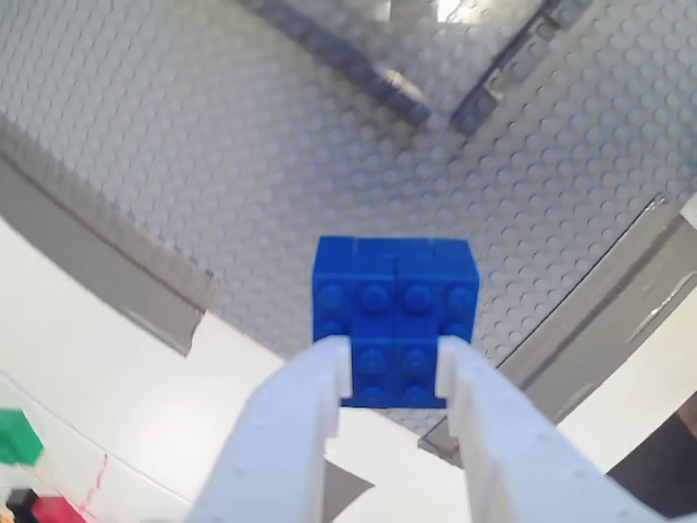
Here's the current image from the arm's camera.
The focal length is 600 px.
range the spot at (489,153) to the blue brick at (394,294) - 104 millimeters
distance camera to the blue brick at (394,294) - 120 millimeters
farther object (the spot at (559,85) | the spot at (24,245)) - the spot at (24,245)
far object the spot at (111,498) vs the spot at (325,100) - the spot at (111,498)
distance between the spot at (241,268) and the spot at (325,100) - 76 millimeters
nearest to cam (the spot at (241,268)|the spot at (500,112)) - the spot at (500,112)
